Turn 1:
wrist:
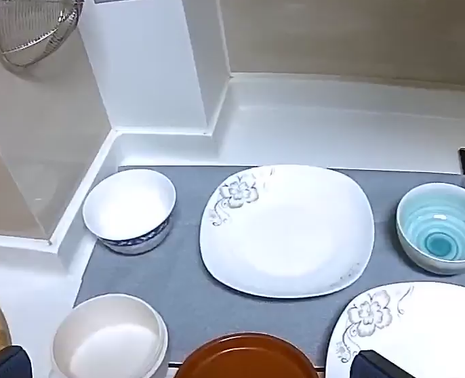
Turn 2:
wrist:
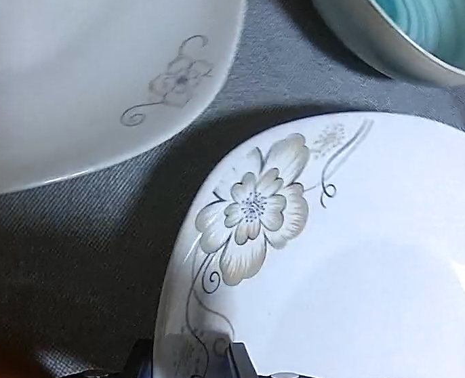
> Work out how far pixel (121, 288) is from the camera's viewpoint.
15.0 cm
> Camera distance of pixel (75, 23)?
14.6 cm
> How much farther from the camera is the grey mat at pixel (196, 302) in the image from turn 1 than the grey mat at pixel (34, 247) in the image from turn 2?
42.8 cm
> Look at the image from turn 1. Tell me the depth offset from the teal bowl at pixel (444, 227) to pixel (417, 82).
15.2 cm
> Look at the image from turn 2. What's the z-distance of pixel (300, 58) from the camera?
19.5 cm
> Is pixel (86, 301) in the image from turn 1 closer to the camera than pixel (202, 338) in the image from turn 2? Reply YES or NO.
NO
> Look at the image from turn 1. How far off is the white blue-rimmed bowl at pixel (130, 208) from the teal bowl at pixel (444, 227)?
39.0 cm
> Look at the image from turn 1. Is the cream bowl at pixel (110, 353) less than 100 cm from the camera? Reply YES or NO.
YES
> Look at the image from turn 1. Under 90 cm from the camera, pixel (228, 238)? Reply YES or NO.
YES
